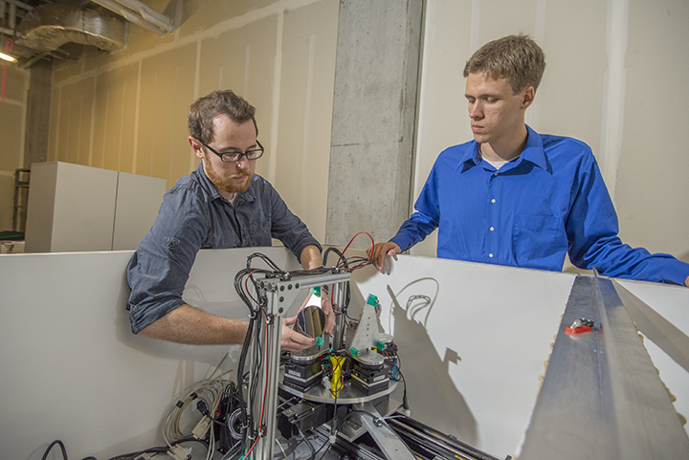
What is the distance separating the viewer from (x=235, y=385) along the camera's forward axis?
1.42m

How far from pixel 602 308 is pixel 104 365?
139 centimetres

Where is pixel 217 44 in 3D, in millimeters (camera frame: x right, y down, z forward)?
(-1337, -1958, 3564)

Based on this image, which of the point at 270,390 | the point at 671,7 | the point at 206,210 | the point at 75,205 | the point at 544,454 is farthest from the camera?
the point at 75,205

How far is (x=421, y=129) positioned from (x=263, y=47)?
74.3 inches

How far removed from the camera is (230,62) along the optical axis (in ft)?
11.4

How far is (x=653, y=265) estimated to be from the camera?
104 centimetres

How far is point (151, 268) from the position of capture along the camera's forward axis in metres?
1.12

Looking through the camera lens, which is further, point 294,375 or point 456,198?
point 456,198

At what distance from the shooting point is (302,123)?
300 centimetres

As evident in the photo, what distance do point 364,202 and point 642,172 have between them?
155cm

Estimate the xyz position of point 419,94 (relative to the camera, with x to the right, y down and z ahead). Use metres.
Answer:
(0.52, -0.95, 2.36)

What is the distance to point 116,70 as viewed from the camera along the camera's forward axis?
4688 millimetres

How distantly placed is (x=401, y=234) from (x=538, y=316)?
62cm

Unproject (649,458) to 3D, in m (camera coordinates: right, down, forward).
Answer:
(0.20, 0.15, 0.22)

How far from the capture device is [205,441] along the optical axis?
1314 mm

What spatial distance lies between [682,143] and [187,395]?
2.55 metres

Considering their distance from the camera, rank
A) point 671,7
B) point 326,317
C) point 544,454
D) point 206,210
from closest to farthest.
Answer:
point 544,454 → point 326,317 → point 206,210 → point 671,7

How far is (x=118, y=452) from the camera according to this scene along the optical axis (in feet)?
3.79

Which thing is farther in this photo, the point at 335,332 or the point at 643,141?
the point at 643,141

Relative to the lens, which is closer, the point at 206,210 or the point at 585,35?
the point at 206,210

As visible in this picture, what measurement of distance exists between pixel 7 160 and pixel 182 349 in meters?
6.08

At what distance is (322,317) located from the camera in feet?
3.75
